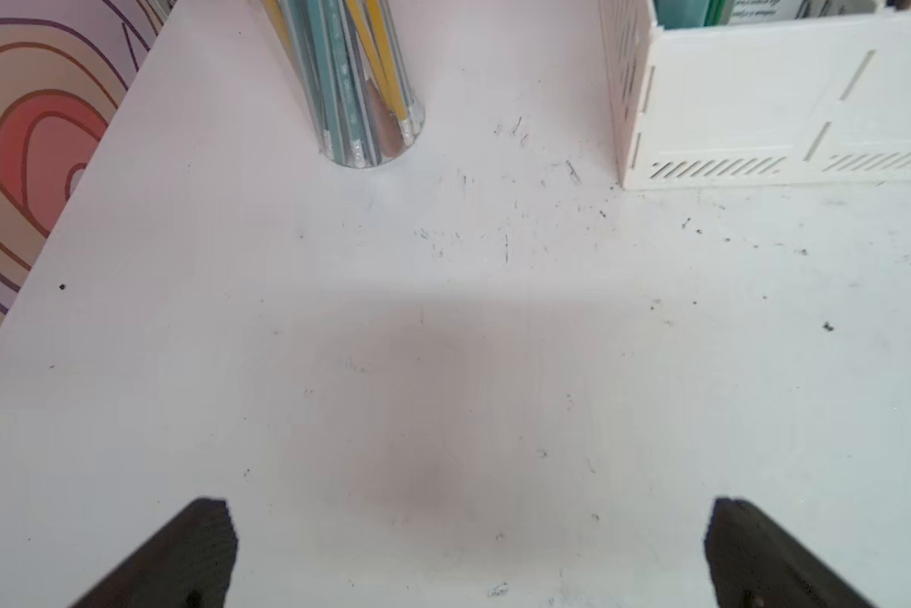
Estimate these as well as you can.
Query: Relative to the gripper, how far over to the left or right is the white file holder at (842, 106)?
Result: Right: 158 mm.
Query: Is the gripper going to be short of the white file holder at (842, 106) even after moving 300 mm in the direction it points? True or false?
Result: False.
Query: How far do you have to raise or lower the gripper, in its own frame, to point straight at the white file holder at (842, 106)?
Result: Up: 38 mm.
